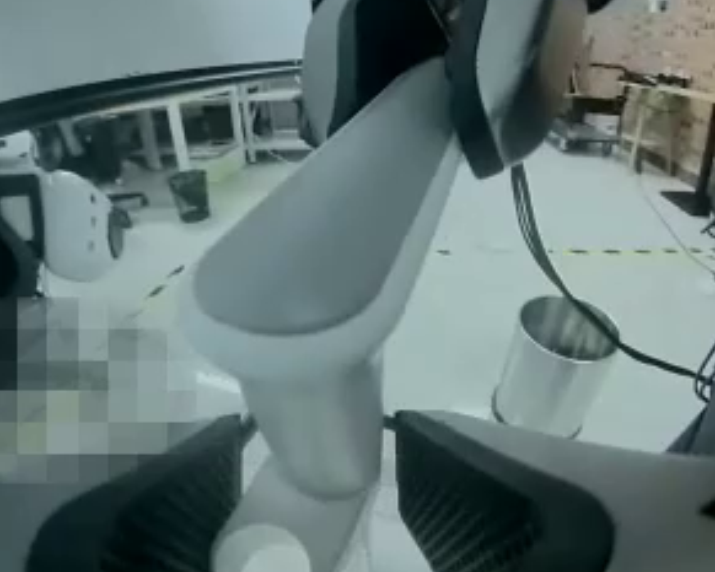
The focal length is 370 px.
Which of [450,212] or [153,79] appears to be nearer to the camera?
[153,79]

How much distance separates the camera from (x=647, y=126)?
270.3 centimetres

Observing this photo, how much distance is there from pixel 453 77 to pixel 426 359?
3.684ft

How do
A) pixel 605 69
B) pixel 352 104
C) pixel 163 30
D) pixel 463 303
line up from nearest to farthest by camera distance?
pixel 352 104, pixel 163 30, pixel 463 303, pixel 605 69

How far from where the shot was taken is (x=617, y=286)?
143.2cm

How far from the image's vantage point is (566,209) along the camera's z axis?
6.828 ft

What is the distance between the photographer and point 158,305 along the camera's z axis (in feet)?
4.459

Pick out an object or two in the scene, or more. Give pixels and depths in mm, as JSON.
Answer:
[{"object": "shiny metal trash can", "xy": [554, 362], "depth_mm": 748}]

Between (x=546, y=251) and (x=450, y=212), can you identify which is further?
(x=450, y=212)

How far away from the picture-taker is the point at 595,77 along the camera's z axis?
295.0 cm

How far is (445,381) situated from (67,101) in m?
1.083

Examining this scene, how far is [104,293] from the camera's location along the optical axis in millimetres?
1420

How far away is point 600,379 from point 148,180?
3.208m

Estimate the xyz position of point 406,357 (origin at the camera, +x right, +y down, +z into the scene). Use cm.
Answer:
(15.3, 22.3, 117.0)

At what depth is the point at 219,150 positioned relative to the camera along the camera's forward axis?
270.7cm

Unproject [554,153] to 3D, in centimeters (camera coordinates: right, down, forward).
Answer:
(187.6, -118.4, 316.8)

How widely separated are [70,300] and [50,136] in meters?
1.066

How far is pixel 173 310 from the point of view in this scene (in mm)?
1337
